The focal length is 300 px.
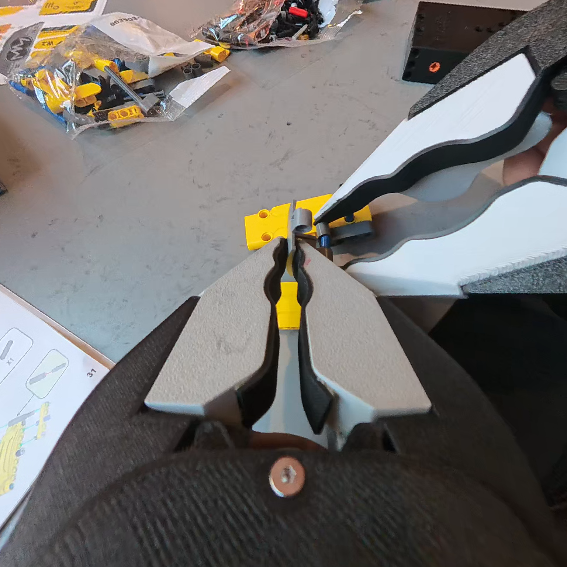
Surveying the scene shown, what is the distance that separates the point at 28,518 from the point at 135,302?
5.21 inches

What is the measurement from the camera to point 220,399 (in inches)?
2.66

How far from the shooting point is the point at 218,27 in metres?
0.239

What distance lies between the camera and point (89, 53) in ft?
0.731

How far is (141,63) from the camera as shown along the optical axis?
21.2 centimetres

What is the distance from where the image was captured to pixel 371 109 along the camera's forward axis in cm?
21.3

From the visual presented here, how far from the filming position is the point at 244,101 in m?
0.224

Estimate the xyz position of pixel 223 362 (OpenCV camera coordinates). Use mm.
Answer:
(-15, 20, 76)

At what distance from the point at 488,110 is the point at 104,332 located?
0.205 metres

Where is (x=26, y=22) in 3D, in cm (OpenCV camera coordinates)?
(-24.6, -25.1, 27.9)

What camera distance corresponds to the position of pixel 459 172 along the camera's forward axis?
0.437 ft

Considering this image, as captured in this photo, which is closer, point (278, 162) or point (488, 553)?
point (488, 553)

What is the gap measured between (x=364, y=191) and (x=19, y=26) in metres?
0.380

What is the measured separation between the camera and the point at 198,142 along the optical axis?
0.213 metres

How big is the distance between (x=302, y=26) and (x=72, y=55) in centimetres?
18.3

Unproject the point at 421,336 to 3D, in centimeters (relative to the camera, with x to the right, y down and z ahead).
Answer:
(3.8, 1.4, 8.1)

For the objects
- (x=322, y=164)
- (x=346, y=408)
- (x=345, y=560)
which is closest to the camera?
(x=345, y=560)

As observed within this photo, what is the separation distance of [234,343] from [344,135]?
18.4 cm

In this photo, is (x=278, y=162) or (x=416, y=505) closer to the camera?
(x=416, y=505)

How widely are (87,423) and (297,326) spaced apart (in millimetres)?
103

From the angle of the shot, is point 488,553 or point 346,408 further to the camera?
point 346,408

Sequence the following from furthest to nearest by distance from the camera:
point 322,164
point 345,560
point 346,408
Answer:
point 322,164 > point 346,408 > point 345,560

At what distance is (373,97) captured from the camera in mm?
217
